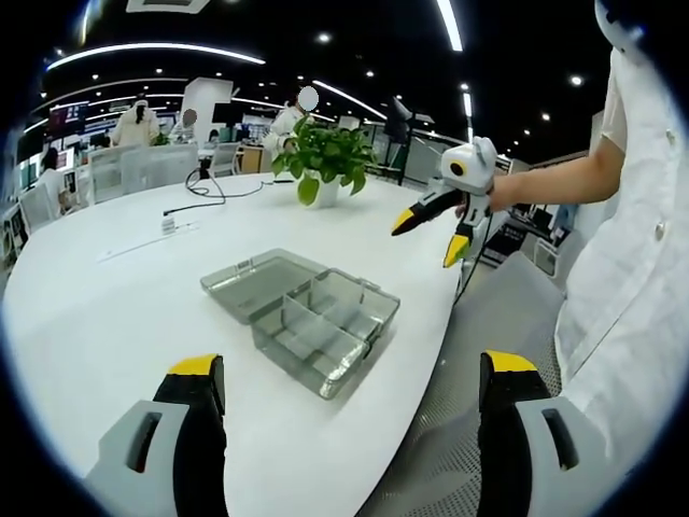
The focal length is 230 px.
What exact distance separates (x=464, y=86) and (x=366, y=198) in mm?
4155

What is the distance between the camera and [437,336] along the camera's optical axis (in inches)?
12.31

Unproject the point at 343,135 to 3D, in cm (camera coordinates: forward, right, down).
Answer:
(66.5, -1.9, -39.9)

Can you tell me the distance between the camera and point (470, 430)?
0.463ft

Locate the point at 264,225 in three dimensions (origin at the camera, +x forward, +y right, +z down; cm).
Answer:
(55.4, -22.1, -8.2)

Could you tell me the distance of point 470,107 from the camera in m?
3.633

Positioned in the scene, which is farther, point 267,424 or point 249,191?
point 249,191

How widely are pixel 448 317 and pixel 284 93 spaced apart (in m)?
6.425

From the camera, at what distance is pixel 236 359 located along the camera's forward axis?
21.3 centimetres

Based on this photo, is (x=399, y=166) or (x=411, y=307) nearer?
(x=411, y=307)

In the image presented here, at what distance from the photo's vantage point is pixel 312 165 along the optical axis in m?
0.673

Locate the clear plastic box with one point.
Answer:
(312, 322)

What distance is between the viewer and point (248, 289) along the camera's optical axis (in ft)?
0.950

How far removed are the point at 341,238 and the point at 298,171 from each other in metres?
0.298

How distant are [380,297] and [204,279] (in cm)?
25.2

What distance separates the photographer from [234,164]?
8.676 ft

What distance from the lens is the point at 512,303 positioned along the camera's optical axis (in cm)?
25.0

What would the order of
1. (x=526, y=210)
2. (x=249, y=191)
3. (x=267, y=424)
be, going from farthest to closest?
(x=526, y=210) > (x=249, y=191) > (x=267, y=424)

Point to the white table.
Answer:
(130, 292)
